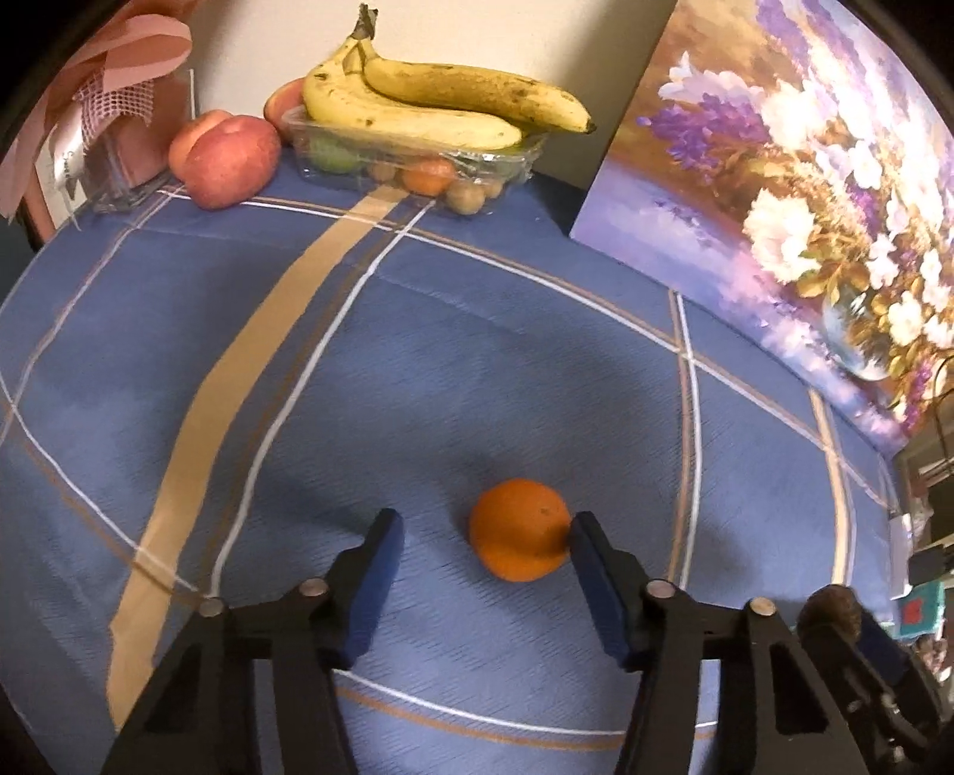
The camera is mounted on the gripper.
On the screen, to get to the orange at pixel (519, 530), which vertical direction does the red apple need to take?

down

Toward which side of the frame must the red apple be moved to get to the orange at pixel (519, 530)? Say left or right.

right

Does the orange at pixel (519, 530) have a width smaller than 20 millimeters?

no

